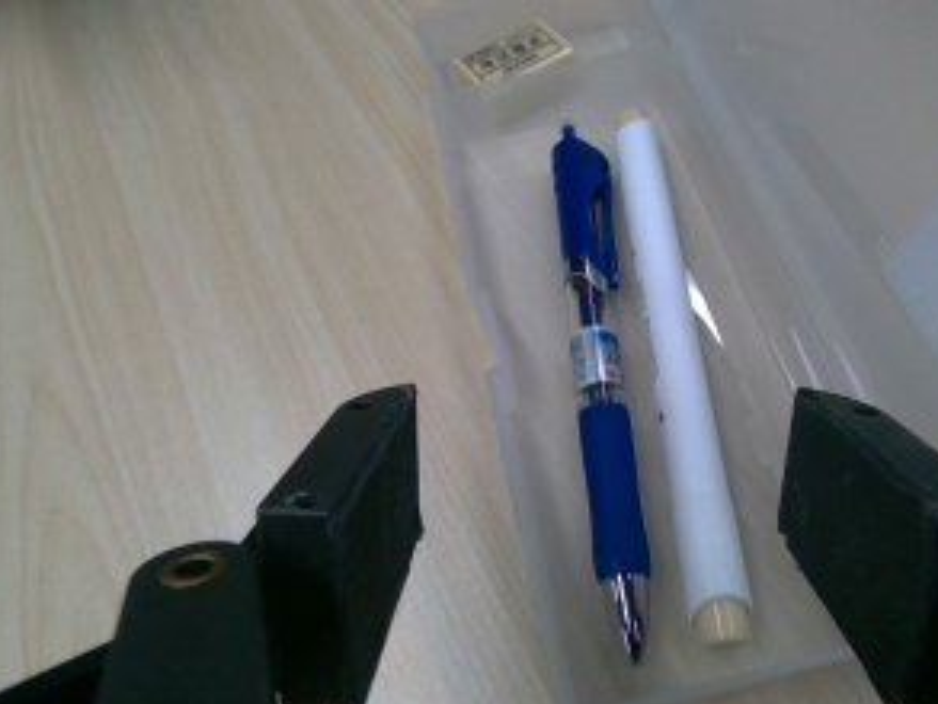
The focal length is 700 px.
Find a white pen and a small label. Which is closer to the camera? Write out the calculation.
White pen: at (673, 363), depth ≈ 15.9 cm
Small label: at (513, 52), depth ≈ 21.7 cm
Depths: 15.9 < 21.7
Closer to the camera: white pen
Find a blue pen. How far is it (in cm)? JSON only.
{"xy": [593, 376], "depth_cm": 16.0}
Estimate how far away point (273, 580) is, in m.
0.07
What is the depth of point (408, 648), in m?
0.15
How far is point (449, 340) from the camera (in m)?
0.18
